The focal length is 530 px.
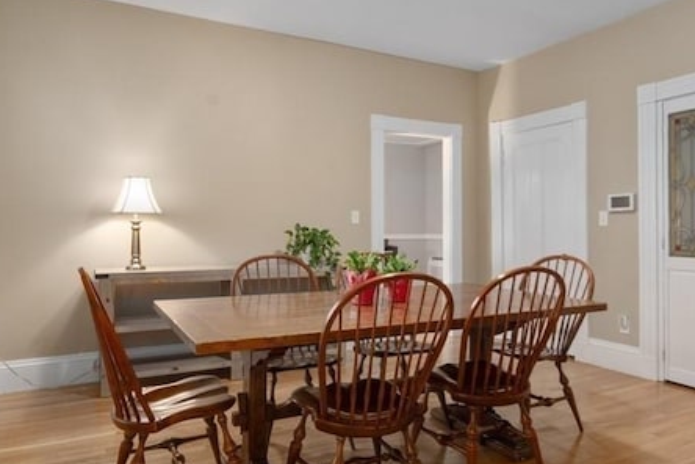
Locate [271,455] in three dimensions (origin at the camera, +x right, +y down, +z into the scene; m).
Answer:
(-0.35, 1.04, 2.43)

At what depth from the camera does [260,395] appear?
2.00m

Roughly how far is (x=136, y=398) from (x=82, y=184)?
2.40 m

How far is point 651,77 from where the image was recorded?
3.83 metres

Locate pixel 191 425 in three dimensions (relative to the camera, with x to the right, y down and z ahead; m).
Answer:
(-0.84, 1.04, 2.83)

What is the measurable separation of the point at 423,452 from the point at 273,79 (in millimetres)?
3063

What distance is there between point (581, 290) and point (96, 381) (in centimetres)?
367

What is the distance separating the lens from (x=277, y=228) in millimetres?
4308

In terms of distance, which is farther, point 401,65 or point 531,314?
point 401,65

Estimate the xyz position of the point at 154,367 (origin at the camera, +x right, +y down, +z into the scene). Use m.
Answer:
(-1.30, 0.91, 3.53)

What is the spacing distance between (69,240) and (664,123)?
4.18m

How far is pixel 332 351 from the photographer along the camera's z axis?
3188mm

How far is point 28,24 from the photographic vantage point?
3.49 meters

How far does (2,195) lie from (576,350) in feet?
14.3

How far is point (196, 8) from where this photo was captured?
3853 mm

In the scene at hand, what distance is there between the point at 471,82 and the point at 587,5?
5.30 feet

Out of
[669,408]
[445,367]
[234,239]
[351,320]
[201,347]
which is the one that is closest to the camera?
[201,347]

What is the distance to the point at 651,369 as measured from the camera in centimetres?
377

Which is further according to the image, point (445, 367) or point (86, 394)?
point (86, 394)

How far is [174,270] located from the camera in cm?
351

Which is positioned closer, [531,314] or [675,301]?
[531,314]

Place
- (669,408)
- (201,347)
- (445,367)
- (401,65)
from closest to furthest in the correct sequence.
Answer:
1. (201,347)
2. (445,367)
3. (669,408)
4. (401,65)

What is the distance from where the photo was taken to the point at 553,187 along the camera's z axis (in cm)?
459
